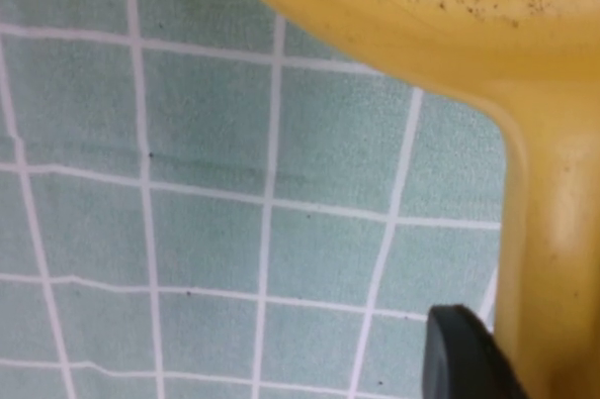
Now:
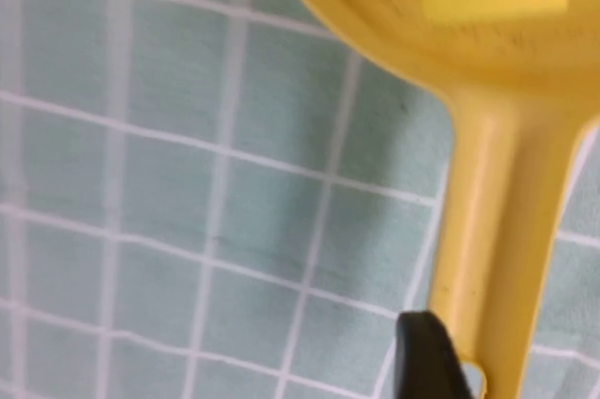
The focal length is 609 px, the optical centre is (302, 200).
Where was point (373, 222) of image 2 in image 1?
[339, 109]
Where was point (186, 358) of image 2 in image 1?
[147, 295]
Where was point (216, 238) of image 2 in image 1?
[148, 156]
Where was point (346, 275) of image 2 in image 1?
[315, 178]
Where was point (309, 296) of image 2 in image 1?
[274, 209]
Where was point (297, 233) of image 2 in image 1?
[247, 136]
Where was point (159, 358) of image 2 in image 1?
[115, 299]
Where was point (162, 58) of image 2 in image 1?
out of view
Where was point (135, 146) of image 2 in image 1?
[16, 52]
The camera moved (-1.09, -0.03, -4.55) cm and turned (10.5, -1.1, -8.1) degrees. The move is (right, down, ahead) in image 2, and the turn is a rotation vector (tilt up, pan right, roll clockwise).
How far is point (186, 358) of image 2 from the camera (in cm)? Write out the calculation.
In image 1: (147, 295)
Lens distortion: small
With the camera's turn undone = (147, 295) rotated by (-10.5, 1.1, 8.1) degrees = (133, 389)
Shift in x = 133 - 186 = -53 px
Pixels from centre = 133 - 302 = -169 px
Depth = (focal length * move right - pixels from centre * move ahead) / shift = (609 * (-1.09) - (-169) * (-4.55)) / (-53) = (-663.81 - 768.95) / (-53) = -1432.76 / (-53) = 27.0 cm
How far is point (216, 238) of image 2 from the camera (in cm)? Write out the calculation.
In image 1: (148, 156)
Lens distortion: small
With the camera's turn undone = (148, 156) rotated by (-10.5, 1.1, 8.1) degrees = (160, 247)
Shift in x = 160 - 216 = -56 px
Pixels from centre = 160 - 302 = -142 px
Depth = (focal length * move right - pixels from centre * move ahead) / shift = (609 * (-1.09) - (-142) * (-4.55)) / (-56) = (-663.81 - 646.1) / (-56) = -1309.91 / (-56) = 23.4 cm
